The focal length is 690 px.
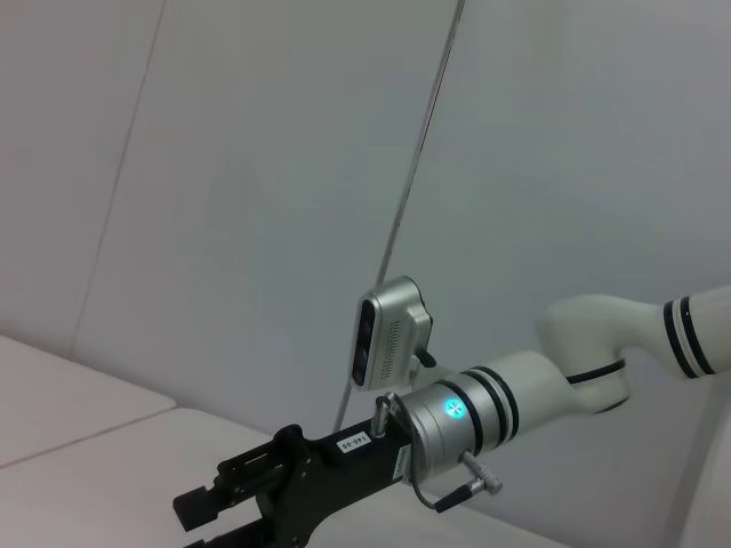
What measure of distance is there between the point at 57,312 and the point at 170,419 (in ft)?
0.79

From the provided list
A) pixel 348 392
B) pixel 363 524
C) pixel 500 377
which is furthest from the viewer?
pixel 348 392

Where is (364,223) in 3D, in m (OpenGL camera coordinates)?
(0.009, 0.065, -0.818)

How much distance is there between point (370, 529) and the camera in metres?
0.65

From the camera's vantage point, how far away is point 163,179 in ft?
2.87

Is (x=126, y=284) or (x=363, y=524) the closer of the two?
(x=363, y=524)

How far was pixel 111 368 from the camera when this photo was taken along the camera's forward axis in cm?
89.1

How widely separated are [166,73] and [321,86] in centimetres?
20.2

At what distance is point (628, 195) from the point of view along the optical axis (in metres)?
0.75

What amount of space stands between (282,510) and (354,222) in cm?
45.0

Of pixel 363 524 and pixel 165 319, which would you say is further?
pixel 165 319

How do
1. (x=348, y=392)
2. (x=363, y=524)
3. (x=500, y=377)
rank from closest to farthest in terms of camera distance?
(x=500, y=377)
(x=363, y=524)
(x=348, y=392)

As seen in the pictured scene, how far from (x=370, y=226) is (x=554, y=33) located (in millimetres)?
292

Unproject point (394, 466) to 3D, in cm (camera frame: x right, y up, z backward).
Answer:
(2.5, -12.6, -46.5)

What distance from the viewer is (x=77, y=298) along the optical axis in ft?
2.96

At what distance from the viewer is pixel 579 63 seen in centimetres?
76.1

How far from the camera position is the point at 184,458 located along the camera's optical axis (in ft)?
2.27

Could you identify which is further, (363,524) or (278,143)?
(278,143)

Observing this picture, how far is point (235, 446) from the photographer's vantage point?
0.76 meters

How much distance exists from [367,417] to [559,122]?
398mm

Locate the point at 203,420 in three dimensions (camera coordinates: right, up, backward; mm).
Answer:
(-180, -167, -819)

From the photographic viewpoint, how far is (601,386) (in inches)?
20.99

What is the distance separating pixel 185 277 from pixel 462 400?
487 mm
